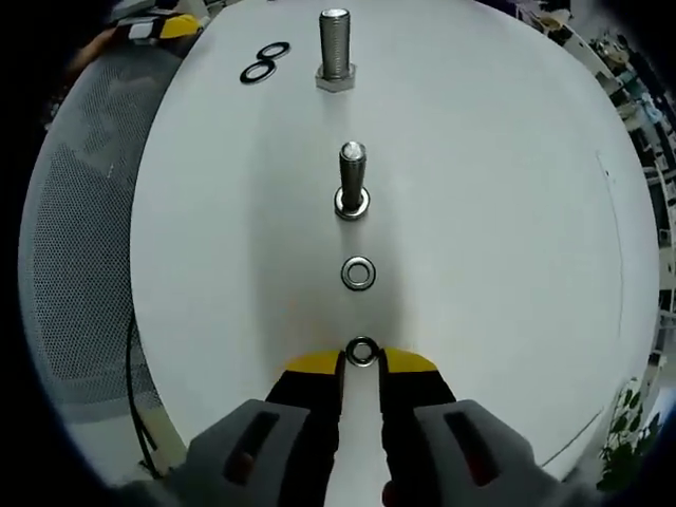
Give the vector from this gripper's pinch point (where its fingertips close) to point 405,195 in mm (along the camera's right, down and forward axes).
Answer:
(21, -89, 2)

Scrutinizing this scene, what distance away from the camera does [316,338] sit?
4.77 inches

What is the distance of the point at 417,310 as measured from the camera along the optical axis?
12.3 cm

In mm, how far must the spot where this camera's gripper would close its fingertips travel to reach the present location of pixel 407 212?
82

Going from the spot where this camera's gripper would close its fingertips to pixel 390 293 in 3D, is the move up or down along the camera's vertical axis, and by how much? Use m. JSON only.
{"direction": "up", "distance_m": 0.032}

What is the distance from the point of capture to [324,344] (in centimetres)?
12.1

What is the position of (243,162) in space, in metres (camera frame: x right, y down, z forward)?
(-0.074, -0.062, 0.131)

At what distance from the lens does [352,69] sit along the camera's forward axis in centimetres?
12.5

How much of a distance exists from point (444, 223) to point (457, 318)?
6.0 centimetres

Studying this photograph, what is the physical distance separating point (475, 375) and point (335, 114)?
20.7 centimetres

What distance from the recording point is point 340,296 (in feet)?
0.405

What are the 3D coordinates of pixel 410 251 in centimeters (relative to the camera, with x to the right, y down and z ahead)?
(3.4, 0.0, 12.6)

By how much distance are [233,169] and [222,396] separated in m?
0.163

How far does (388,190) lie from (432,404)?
0.114 meters

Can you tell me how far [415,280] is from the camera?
0.409ft

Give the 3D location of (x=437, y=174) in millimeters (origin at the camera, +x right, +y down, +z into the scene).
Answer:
(56, -50, 131)

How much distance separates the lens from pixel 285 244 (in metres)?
0.126

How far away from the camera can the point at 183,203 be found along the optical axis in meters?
0.128

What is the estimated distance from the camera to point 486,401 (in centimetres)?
11.7

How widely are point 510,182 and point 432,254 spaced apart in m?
0.092

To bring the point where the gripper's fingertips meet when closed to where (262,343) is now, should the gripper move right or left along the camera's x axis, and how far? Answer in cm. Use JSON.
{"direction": "left", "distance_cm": 6.6}

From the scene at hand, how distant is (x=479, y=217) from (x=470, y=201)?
0.039ft
